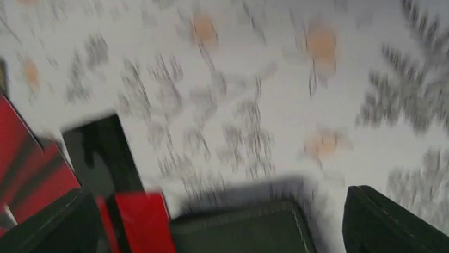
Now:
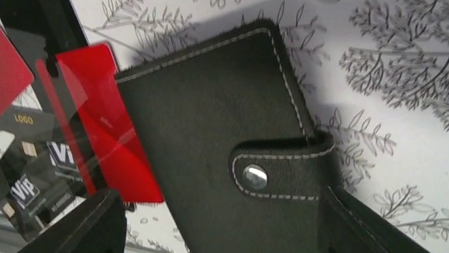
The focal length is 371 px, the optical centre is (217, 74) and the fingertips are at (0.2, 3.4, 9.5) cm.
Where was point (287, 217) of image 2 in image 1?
out of view
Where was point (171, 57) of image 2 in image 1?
[216, 217]
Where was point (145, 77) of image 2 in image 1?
[196, 232]
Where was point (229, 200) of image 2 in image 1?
out of view
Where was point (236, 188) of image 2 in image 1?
out of view
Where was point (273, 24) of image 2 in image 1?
[295, 200]
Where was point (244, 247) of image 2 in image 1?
out of view
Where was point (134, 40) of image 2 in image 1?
[183, 192]
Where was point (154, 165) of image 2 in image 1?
out of view
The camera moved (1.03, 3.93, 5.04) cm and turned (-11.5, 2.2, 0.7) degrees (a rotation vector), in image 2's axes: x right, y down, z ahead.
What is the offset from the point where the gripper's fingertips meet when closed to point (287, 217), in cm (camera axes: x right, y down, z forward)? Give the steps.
Same point in image 1: out of view, so can't triangulate
Estimated depth ~ 13.7 cm
Right of the camera = (x - centre x) * depth / focal length = (287 - 217) * 13.7 / 371 = 2.6 cm
Down from the camera = (y - centre y) * depth / focal length = (217 - 74) * 13.7 / 371 = 5.3 cm
Offset = (right, down, depth) - fingertips = (2.6, 5.3, 13.7) - (0.2, 3.4, 9.5) = (2.4, 1.9, 4.2) cm
Would closing now pinch that exact spot? no
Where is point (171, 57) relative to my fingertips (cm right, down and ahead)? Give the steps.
Same point in image 1: (216, 217)
Lens distortion: small
Without the rotation = (216, 217) rotated by (11.5, -2.2, -0.7) degrees = (203, 137)
Disparity in y = 137 - 57 = 80 px
Pixels from centre = 137 - 74 = 63 px
Depth = (focal length * move down - pixels from centre * move ahead) / disparity = (371 * 3.93 - 63 * 5.04) / 80 = (1458.03 - 317.52) / 80 = 1140.51 / 80 = 14.3 cm
Right of the camera = (x - centre x) * depth / focal length = (171 - 217) * 14.3 / 371 = -1.8 cm
Down from the camera = (y - centre y) * depth / focal length = (57 - 74) * 14.3 / 371 = -0.7 cm
Offset = (right, down, depth) - fingertips = (-1.8, -0.7, 14.3) - (0.2, 3.4, 9.5) = (-2.0, -4.1, 4.8) cm
Would closing now pinch that exact spot? no
